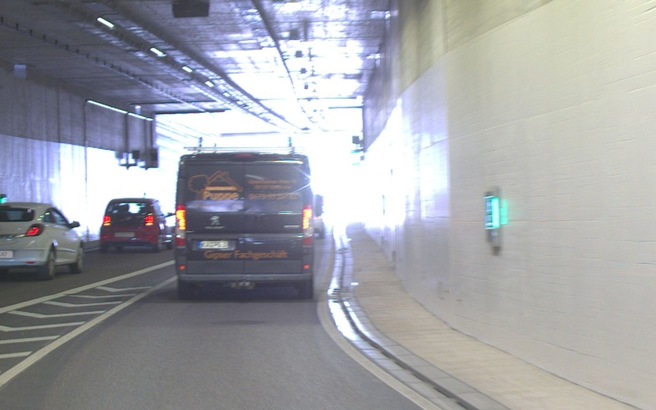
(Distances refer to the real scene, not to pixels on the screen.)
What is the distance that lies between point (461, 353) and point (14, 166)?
2687 cm

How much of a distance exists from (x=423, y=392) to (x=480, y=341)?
3.89 metres

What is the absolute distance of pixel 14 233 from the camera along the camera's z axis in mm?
29122

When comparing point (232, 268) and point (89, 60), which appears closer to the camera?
point (232, 268)

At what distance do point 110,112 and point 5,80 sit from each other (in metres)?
14.4

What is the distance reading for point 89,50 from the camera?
129ft

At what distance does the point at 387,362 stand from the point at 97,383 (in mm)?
3006

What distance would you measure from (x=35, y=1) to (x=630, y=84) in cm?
1968

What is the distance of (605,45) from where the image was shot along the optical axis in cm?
1203

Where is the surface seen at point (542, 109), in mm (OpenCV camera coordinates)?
(1830, -812, 14023)

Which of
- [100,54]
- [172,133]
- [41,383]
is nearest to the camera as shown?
[41,383]

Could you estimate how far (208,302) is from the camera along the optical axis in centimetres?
2368

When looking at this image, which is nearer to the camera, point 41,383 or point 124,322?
point 41,383

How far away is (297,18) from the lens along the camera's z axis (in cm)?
3359

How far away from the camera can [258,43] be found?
3895 cm

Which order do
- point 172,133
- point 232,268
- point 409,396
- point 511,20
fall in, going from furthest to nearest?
1. point 172,133
2. point 232,268
3. point 511,20
4. point 409,396

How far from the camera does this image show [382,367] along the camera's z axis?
578 inches

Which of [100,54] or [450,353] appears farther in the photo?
[100,54]

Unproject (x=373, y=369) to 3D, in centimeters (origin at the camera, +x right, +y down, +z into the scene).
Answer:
(40, 144, 1446)

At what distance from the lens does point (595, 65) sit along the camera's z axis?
40.6 ft

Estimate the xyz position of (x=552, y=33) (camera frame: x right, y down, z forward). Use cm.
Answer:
(186, -141, 1362)

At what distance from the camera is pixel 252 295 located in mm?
25047

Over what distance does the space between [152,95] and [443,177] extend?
38489 millimetres
